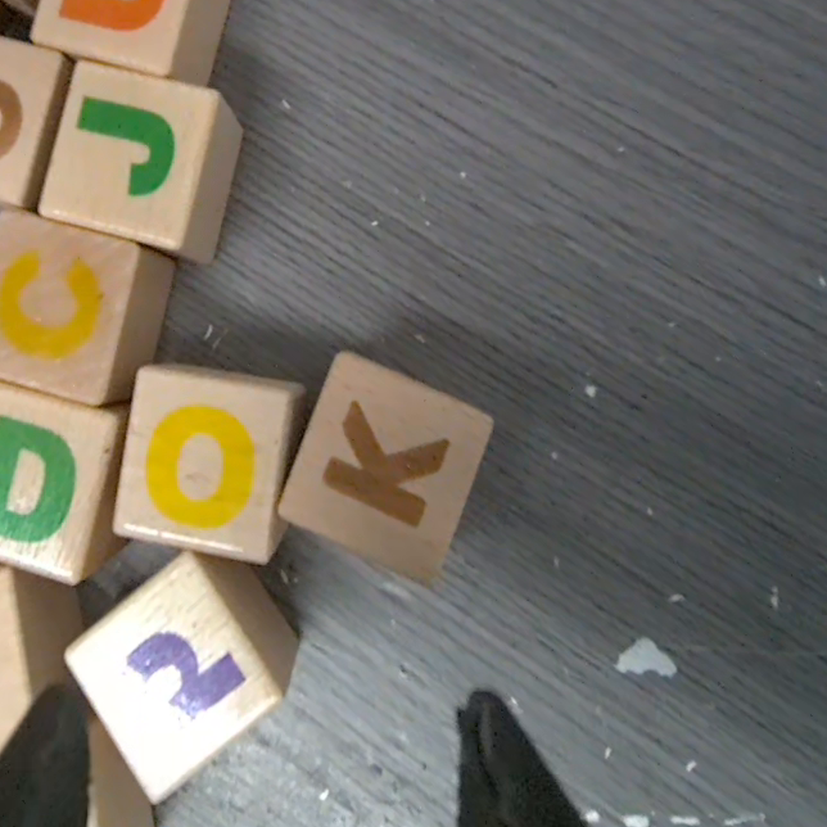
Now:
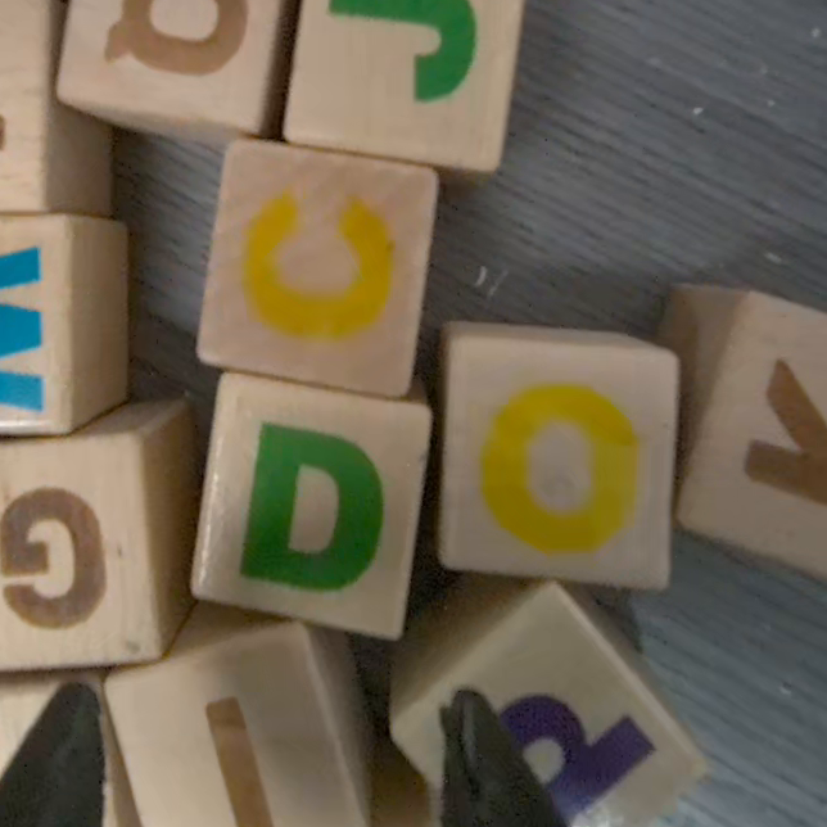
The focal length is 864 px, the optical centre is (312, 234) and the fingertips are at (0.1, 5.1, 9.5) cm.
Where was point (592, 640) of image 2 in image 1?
[210, 595]
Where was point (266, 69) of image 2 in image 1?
[30, 163]
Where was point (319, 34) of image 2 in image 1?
[69, 142]
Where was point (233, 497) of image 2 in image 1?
out of view
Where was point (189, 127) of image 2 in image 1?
out of view
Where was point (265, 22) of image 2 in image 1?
[33, 130]
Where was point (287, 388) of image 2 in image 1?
[18, 392]
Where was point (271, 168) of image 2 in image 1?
[26, 233]
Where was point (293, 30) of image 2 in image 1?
[52, 137]
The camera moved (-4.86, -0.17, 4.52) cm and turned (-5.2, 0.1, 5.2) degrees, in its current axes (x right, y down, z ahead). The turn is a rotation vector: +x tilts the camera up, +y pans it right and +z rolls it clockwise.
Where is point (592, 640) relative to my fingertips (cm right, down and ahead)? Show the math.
In image 1: (210, 595)
Lens distortion: small
With the camera's turn undone = (210, 595) rotated by (5.2, -0.1, -5.2) degrees = (240, 514)
Shift in x = 240 - 592 = -352 px
Pixels from centre = 240 - 312 = -72 px
Depth = (focal length * move right - pixels from centre * move ahead) / shift = (864 * (-4.86) - (-72) * 4.52) / (-352) = (-4199.04 - (-325.44)) / (-352) = -3873.6 / (-352) = 11.0 cm
Right of the camera ≈ 3.6 cm
Down from the camera ≈ 4.8 cm
From the fingertips = (right, down, depth) - fingertips = (3.6, 4.8, 11.0) - (0.1, 5.1, 9.5) = (3.5, -0.3, 1.5) cm
Between the fingers? maybe
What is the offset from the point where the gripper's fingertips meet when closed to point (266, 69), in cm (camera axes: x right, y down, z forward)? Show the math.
In image 1: (30, 163)
Lens distortion: small
With the camera's turn undone = (30, 163) rotated by (5.2, -0.1, -5.2) degrees = (16, 110)
Shift in x = 16 - 266 = -250 px
Pixels from centre = 16 - 312 = -296 px
Depth = (focal length * move right - pixels from centre * move ahead) / shift = (864 * (-4.86) - (-296) * 4.52) / (-250) = (-4199.04 - (-1337.92)) / (-250) = -2861.12 / (-250) = 11.4 cm
Right of the camera ≈ -0.6 cm
Down from the camera ≈ -2.0 cm
From the fingertips = (right, down, depth) - fingertips = (-0.6, -2.0, 11.4) - (0.1, 5.1, 9.5) = (-0.7, -7.1, 1.9) cm
Between the fingers? no
